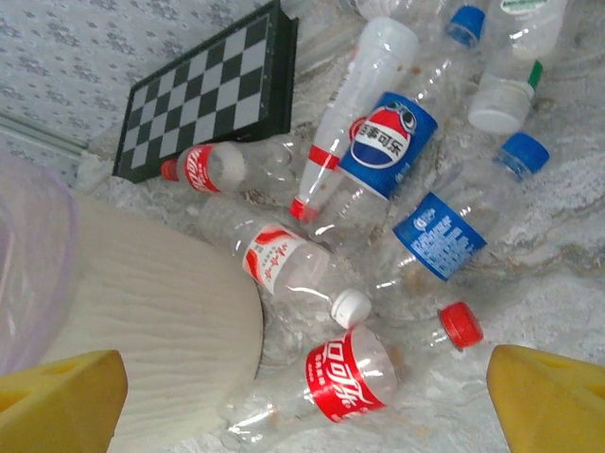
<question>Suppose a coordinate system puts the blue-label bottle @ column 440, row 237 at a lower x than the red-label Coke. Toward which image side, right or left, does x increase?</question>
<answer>left</answer>
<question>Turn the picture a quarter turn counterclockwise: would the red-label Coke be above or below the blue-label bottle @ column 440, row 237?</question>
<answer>below</answer>
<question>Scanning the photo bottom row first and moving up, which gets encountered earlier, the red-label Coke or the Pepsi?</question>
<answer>the red-label Coke</answer>
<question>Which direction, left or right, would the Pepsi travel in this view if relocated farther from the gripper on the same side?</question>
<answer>right</answer>
